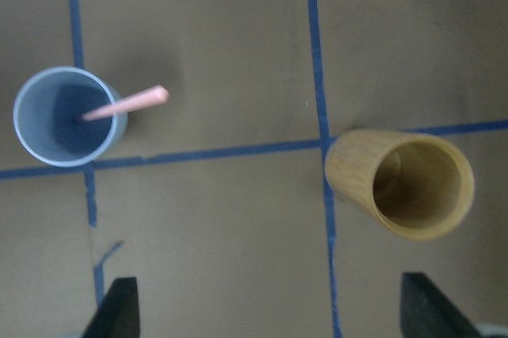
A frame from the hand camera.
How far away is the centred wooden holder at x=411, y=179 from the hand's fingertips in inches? 11.7 inches
